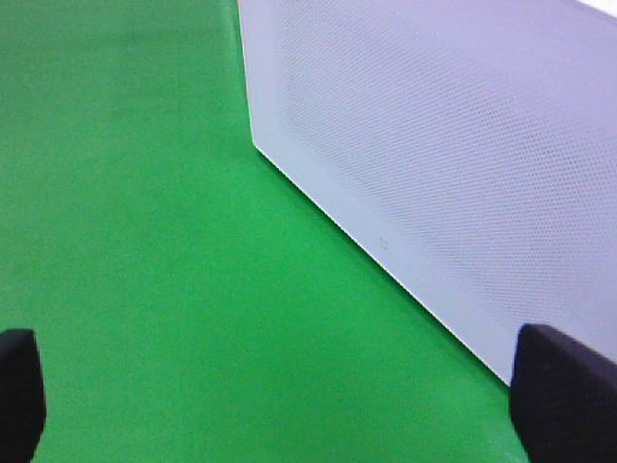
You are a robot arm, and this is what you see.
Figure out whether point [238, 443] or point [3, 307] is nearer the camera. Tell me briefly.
Of point [3, 307] and point [238, 443], the one in front from the camera's view is point [238, 443].

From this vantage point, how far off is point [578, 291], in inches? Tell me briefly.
The depth of point [578, 291] is 10.9 inches.

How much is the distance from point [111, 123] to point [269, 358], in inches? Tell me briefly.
A string stretched from point [111, 123] to point [269, 358] would measure 12.0 inches.

